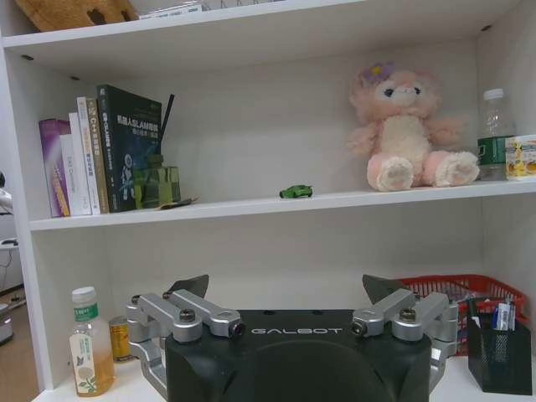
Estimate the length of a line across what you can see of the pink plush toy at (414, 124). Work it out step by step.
Actual size ≈ 20.7 cm
Edge pixels: (356, 129), (458, 121)
Apparent size = √((458 - 356)² + (129 - 121)²) = 102 px
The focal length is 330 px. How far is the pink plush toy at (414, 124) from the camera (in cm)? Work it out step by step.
Depth = focal length · actual size / apparent size = 330 · 20.7 / 102 = 67.0 cm
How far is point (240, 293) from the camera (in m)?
0.861
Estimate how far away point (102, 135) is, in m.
0.663
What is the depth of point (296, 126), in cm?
80.9
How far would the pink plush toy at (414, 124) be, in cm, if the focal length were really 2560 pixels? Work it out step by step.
Depth = focal length · actual size / apparent size = 2560 · 20.7 / 102 = 519.5 cm
